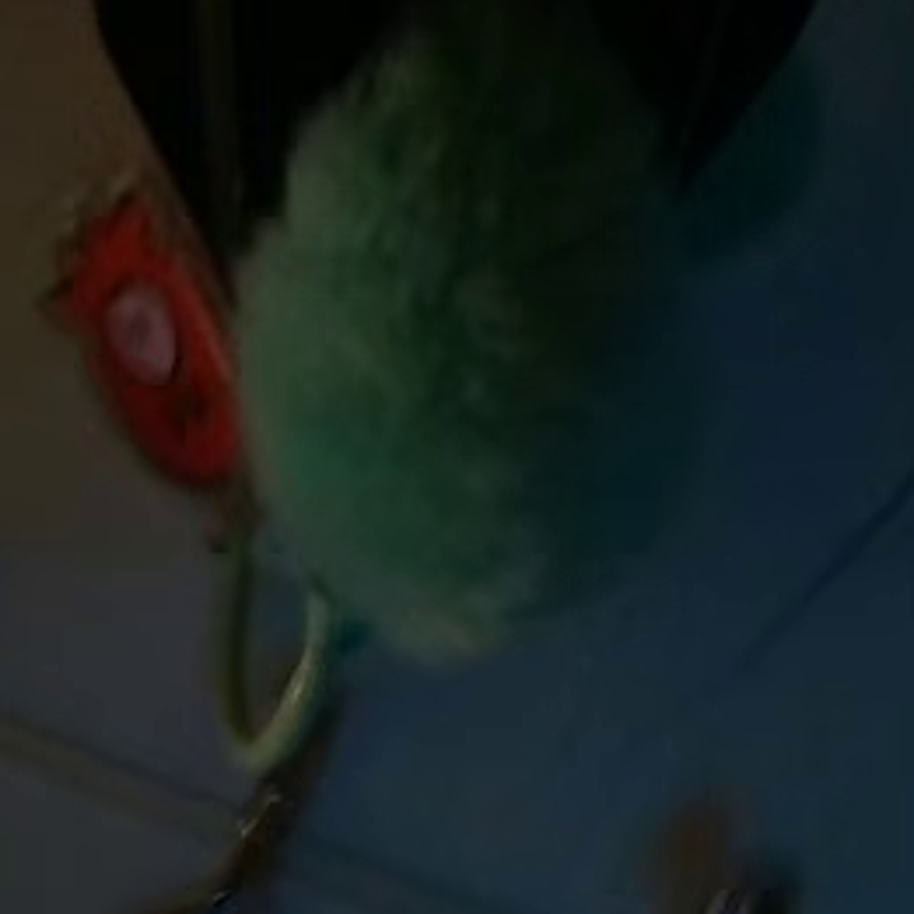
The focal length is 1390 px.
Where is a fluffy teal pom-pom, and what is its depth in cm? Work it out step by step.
Location: (457, 302)
Endpoints: (241, 327), (675, 307)
Span in the image = sqrt((675 - 241)^2 + (327 - 307)^2) = 434 px
True span: about 2.3 cm
Distance = focal length * true span / span in the image = 1390 * 2.3 / 434 = 7.4 cm
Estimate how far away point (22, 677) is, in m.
0.169
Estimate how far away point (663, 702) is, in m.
0.160
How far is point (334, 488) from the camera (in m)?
0.076
